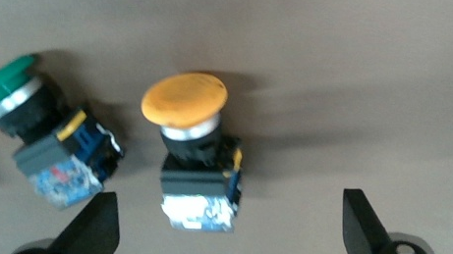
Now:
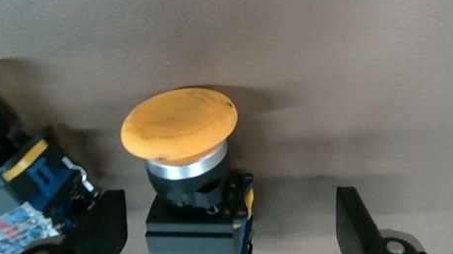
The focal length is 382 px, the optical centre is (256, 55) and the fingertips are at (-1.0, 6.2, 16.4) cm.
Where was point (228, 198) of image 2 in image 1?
[221, 156]
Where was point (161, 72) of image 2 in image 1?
[170, 60]
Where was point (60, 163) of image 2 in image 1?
[95, 129]
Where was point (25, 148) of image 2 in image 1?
[69, 117]
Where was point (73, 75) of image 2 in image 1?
[104, 62]
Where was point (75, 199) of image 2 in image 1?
[107, 156]
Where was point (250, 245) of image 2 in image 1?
[237, 191]
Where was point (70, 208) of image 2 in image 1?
[103, 162]
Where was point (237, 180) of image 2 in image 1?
[228, 143]
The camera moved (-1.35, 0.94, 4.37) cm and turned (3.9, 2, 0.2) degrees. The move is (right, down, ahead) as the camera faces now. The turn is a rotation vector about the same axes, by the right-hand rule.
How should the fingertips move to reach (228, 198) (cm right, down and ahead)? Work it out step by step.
In image 1: (221, 156)
Lens distortion: small
Corrected for the turn = (221, 156) rotated by (-3.9, -2, -0.2) degrees = (207, 185)
Shift in x = 207 - 228 = -21 px
Pixels from centre = 207 - 256 = -49 px
Depth = (focal length · move right - pixels from centre · move ahead) / shift = (382 · (-1.35) - (-49) · 4.37) / (-21) = (-515.7 - (-214.13)) / (-21) = -301.57 / (-21) = 14.4 cm
Right of the camera = (x - centre x) · depth / focal length = (228 - 256) · 14.4 / 382 = -1.1 cm
Down from the camera = (y - centre y) · depth / focal length = (198 - 55) · 14.4 / 382 = 5.4 cm
Offset = (right, down, depth) - fingertips = (-1.1, 5.4, 14.4) - (-1.0, 6.2, 16.4) = (-0.1, -0.8, -2.0) cm
Between the fingers? yes
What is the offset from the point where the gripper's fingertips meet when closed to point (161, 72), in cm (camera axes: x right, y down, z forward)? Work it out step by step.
In image 1: (170, 60)
Lens distortion: small
Corrected for the turn = (170, 60) rotated by (-3.9, -2, -0.2) degrees = (156, 87)
Shift in y = 87 - 72 = 15 px
Pixels from centre = 87 - 55 = 32 px
Depth = (focal length · move down - pixels from centre · move ahead) / shift = (382 · 0.94 - 32 · 4.37) / 15 = (359.08 - 139.84) / 15 = 219.24 / 15 = 14.6 cm
Right of the camera = (x - centre x) · depth / focal length = (161 - 256) · 14.6 / 382 = -3.6 cm
Down from the camera = (y - centre y) · depth / focal length = (72 - 55) · 14.6 / 382 = 0.6 cm
Offset = (right, down, depth) - fingertips = (-3.6, 0.6, 14.6) - (-1.0, 6.2, 16.4) = (-2.6, -5.6, -1.8) cm
Between the fingers? no
